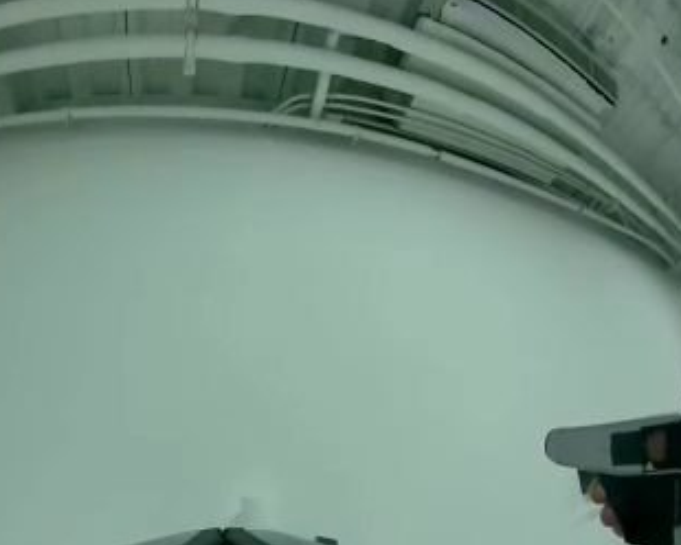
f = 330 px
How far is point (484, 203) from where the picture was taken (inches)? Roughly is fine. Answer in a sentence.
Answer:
Relative to the camera, point (484, 203) sits at a depth of 72 inches.
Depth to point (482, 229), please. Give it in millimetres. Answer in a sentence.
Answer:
From where the picture was taken, point (482, 229) is about 1614 millimetres away.
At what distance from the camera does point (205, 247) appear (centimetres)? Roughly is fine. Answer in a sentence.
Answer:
The camera is separated from point (205, 247) by 91 centimetres.
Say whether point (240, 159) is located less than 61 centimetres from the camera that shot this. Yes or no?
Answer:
no
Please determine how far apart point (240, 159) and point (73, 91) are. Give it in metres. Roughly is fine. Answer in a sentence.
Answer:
The distance from point (240, 159) to point (73, 91) is 1.01 metres.
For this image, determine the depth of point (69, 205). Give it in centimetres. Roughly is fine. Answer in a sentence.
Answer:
The range from the camera to point (69, 205) is 83 centimetres.
